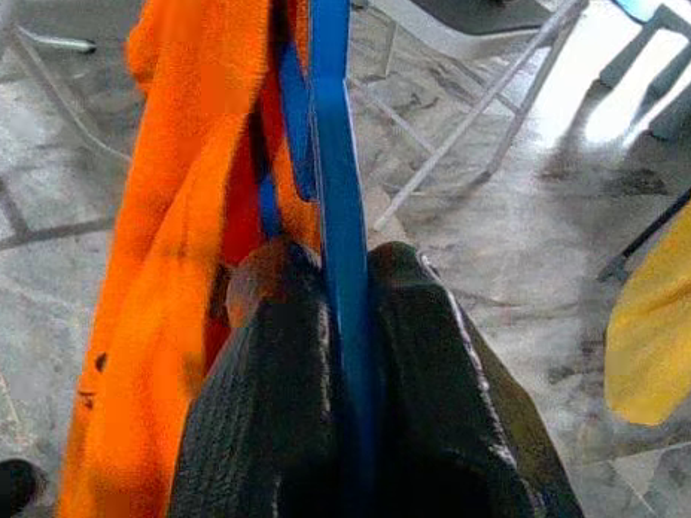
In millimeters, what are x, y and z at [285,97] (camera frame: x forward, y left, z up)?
(122, 12, 33)

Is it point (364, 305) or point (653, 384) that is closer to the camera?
point (364, 305)

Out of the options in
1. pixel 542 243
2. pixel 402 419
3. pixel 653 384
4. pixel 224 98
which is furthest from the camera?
pixel 542 243

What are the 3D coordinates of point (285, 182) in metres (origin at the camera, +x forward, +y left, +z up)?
(0.126, 0.013, 0.016)

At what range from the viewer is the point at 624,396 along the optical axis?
0.863 meters

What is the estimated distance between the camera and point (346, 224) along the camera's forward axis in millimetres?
75

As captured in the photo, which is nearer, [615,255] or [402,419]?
[402,419]

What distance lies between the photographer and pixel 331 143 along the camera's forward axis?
0.265 ft

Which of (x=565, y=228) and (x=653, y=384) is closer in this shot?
(x=653, y=384)

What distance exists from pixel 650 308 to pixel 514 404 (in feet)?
2.821

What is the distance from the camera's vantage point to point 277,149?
0.413 ft

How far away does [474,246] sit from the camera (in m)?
1.176

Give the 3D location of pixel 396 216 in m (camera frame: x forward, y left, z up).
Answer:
(1.162, -0.095, 0.081)

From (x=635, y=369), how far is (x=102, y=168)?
2.926 feet

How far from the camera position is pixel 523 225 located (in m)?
1.262

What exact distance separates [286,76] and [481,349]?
7.3 centimetres

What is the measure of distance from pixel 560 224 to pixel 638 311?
47.3cm

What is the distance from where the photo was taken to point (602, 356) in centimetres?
110.2

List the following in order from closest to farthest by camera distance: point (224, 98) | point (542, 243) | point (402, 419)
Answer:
1. point (402, 419)
2. point (224, 98)
3. point (542, 243)

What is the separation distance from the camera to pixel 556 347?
108.0 centimetres

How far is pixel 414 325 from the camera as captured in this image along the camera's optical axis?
0.069 m

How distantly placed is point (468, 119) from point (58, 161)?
0.712m

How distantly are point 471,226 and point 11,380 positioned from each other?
84.6 cm
